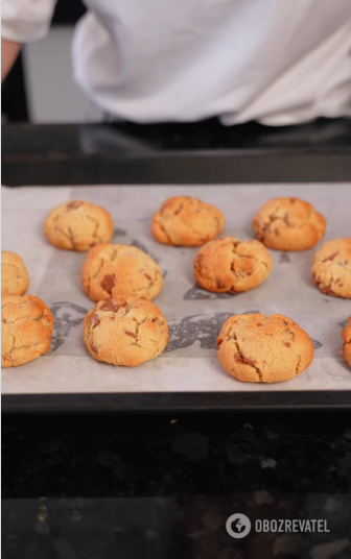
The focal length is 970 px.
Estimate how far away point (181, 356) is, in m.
0.758
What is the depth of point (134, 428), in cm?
69.2
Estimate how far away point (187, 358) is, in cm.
75.6
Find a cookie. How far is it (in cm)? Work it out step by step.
Pixel: (263, 348)
Endpoints: (217, 343), (313, 353)
Size in pixels = sqrt((313 - 217)**2 + (353 - 343)**2) = 97 px
True size ~ 7.3 cm
Distance from the camera = focal length * true size / size in pixels = 970 * 7.3 / 97 = 73.0 cm
